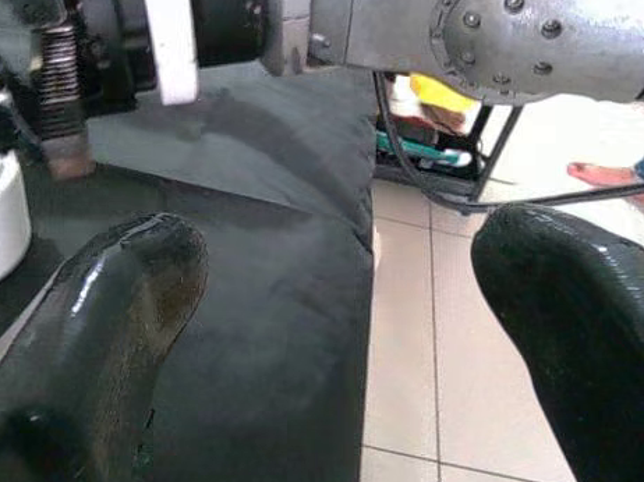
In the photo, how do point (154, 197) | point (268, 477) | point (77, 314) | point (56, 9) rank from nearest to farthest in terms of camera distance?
1. point (77, 314)
2. point (56, 9)
3. point (268, 477)
4. point (154, 197)

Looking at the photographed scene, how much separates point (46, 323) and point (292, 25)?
111mm

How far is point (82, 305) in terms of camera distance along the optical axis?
0.07 m

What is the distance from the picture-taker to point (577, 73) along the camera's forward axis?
0.523 ft

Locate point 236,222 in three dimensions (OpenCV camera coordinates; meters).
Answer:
(-0.050, -0.011, 0.325)

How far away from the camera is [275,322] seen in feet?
0.91

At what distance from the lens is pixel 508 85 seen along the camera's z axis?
0.16 meters

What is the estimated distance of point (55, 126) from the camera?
0.13m

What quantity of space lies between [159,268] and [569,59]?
0.428ft

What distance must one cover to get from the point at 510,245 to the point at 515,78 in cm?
8.6

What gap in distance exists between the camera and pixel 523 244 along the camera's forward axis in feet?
0.29

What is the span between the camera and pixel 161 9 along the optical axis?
4.99 inches

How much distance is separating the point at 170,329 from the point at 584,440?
0.06 m

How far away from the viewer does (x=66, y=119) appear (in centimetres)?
13.0

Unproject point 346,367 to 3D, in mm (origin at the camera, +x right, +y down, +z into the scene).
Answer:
(12, 60, 271)

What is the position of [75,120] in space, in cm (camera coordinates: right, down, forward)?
(-6.0, -2.9, 13.2)

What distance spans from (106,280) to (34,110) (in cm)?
8.1

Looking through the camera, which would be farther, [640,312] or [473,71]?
[473,71]

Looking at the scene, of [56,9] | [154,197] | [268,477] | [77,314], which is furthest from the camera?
[154,197]

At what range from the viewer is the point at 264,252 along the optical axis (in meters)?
0.31

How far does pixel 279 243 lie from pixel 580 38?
7.88 inches

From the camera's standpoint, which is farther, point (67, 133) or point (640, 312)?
point (67, 133)
